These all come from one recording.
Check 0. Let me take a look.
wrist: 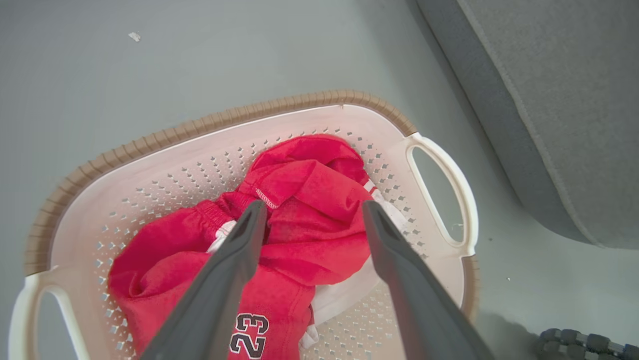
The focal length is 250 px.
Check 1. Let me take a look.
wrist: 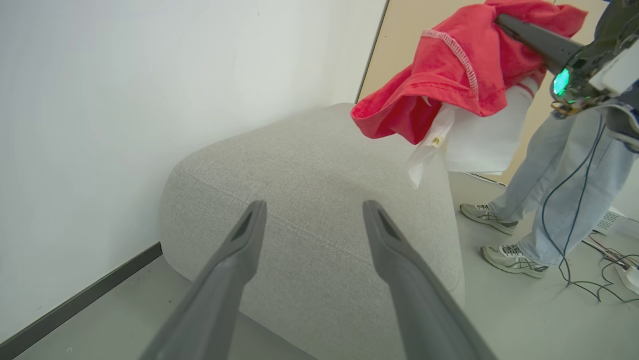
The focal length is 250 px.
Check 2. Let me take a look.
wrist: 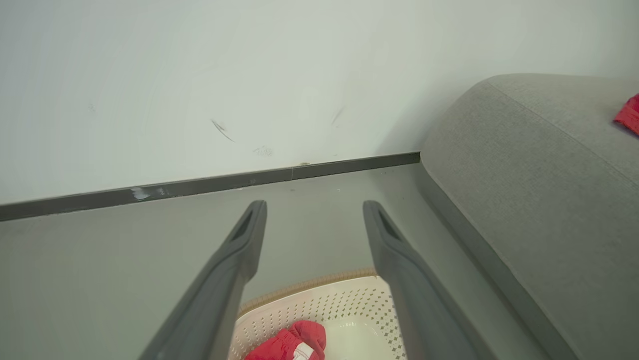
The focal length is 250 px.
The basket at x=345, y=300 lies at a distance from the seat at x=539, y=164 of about 37cm.
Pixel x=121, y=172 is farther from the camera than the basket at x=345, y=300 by 12cm.
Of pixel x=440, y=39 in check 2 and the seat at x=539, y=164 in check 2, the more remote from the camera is pixel x=440, y=39 in check 2.
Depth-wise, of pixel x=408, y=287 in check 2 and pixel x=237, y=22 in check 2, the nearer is pixel x=408, y=287 in check 2.
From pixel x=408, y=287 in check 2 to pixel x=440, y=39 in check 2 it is 57cm.
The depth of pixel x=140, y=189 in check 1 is 50cm.
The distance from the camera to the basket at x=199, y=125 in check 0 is 17cm.
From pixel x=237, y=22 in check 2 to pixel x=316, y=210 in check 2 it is 41cm.
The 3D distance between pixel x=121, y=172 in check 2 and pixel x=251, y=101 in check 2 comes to 31cm.
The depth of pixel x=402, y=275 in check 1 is 7cm.
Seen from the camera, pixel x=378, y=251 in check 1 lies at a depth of 9cm.
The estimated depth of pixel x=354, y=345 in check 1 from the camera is 35cm.
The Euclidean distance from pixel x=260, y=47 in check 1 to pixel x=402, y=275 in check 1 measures 69cm.
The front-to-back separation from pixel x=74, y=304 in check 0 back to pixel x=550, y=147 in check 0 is 14cm.
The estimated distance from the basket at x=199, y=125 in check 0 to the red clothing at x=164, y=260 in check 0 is 13cm.
